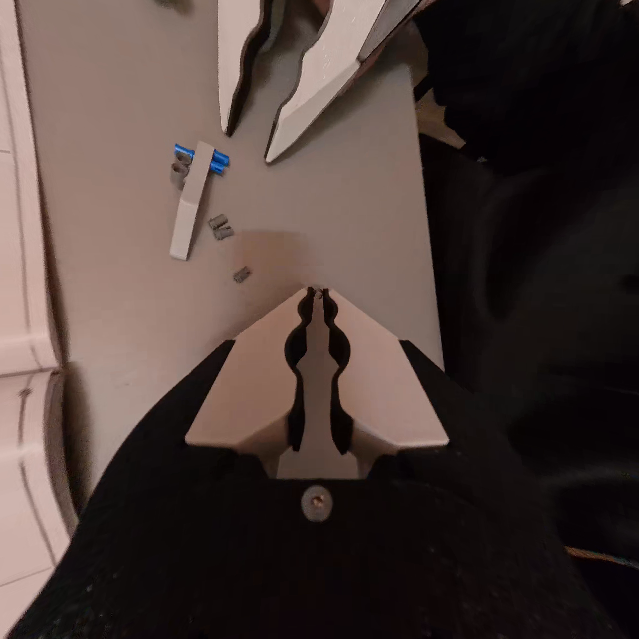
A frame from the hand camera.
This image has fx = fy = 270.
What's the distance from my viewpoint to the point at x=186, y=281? I'd estimate 144 millimetres.
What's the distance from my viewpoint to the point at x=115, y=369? I'd estimate 130 millimetres.
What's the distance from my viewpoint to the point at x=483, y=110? I'd estimate 255 millimetres.
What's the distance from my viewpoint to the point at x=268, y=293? I'd estimate 164 millimetres.
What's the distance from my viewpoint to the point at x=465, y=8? I'd estimate 200 millimetres.
